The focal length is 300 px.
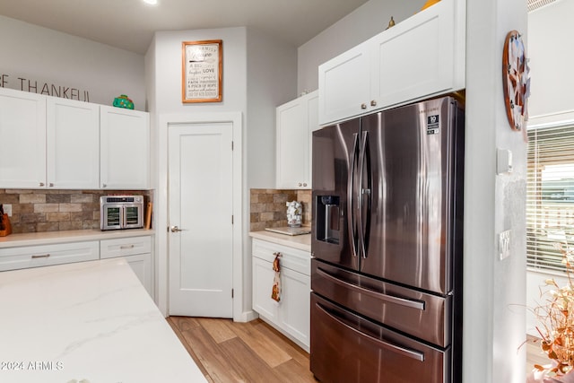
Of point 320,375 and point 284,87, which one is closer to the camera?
point 320,375

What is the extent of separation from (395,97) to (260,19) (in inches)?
75.8

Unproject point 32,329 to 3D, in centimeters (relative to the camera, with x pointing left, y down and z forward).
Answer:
(73, 40, 85)

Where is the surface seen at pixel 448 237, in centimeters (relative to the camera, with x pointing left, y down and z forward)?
(-70, 20, 129)

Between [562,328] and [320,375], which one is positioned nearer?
[562,328]

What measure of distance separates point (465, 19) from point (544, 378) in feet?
6.22

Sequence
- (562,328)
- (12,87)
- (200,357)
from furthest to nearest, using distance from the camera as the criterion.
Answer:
1. (12,87)
2. (200,357)
3. (562,328)

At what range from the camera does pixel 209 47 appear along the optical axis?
3.06 metres

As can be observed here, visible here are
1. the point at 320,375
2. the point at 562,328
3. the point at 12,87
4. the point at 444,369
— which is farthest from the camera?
the point at 12,87

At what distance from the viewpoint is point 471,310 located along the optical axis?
1.32 meters

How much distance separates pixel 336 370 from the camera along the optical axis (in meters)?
1.81

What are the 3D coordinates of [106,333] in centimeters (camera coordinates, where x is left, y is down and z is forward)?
(50, 39, 83)

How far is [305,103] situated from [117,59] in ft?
7.69

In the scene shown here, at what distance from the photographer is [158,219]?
308 cm

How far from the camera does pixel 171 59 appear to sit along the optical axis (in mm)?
3096

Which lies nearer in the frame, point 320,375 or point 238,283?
point 320,375

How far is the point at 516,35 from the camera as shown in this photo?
1.48m

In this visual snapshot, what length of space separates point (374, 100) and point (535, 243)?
2290 millimetres

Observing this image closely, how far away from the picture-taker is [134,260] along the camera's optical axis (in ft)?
9.94

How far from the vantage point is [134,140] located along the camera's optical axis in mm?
3256

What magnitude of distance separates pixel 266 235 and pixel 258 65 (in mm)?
1778

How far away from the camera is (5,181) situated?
262 centimetres

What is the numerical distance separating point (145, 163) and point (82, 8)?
1514mm
